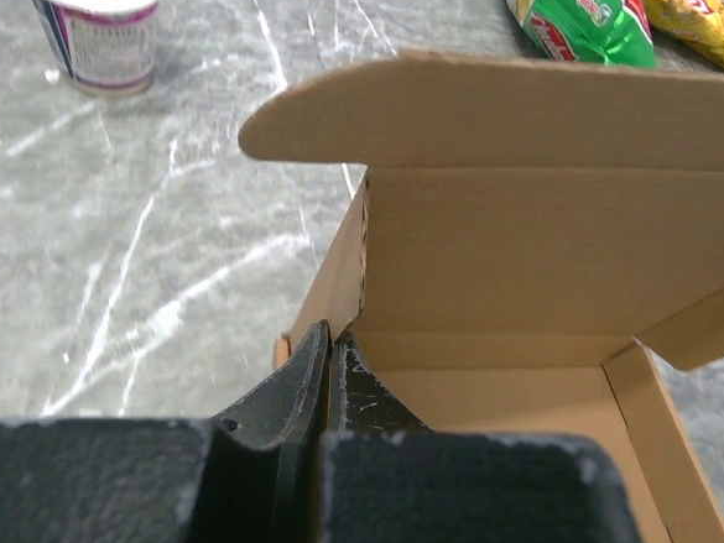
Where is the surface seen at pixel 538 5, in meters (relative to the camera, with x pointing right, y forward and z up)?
(0.138, 0.382, 0.208)

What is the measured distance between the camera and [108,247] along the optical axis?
247 mm

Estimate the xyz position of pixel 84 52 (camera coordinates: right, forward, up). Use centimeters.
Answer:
(-15.4, 26.6, 12.1)

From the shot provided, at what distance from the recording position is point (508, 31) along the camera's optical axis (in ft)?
1.638

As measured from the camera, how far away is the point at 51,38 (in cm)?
26.7

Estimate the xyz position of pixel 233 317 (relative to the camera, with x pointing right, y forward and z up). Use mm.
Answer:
(-66, 247, -23)

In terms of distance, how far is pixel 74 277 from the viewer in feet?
0.766

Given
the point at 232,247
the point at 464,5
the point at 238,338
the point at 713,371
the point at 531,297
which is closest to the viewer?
the point at 531,297

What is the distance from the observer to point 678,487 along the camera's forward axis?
0.249 metres

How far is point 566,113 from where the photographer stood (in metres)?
0.102

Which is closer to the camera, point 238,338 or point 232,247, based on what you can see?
point 238,338

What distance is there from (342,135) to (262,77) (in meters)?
0.284

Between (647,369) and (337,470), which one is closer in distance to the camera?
(337,470)

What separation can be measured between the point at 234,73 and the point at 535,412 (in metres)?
0.298

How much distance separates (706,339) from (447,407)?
13.1cm

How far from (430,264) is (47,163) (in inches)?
8.87

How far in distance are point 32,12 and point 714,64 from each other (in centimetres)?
72.6

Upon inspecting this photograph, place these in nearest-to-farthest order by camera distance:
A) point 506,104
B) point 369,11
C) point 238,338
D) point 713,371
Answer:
point 506,104, point 238,338, point 713,371, point 369,11

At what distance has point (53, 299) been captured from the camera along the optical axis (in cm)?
22.5

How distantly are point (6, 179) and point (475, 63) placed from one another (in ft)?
0.871

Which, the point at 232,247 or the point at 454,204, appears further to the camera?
the point at 232,247

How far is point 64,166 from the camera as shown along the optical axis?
0.869 feet

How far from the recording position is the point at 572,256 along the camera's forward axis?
171mm
